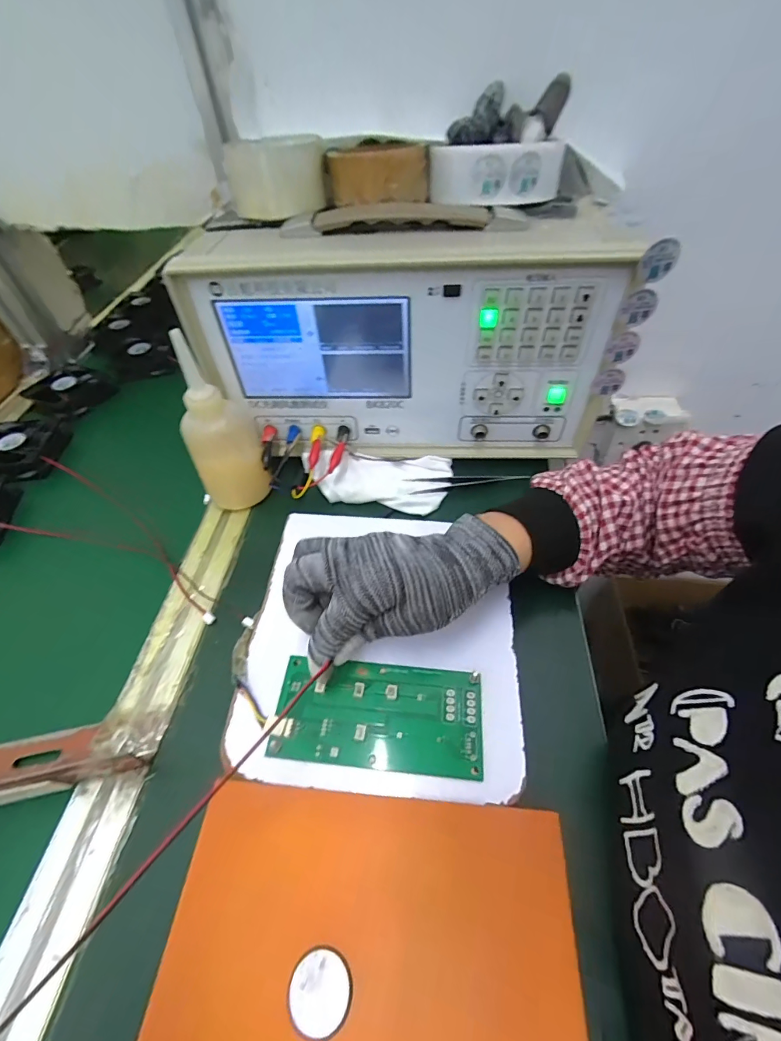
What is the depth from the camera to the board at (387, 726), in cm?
28.3
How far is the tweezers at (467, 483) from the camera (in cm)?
42.5
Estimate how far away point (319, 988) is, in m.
0.200
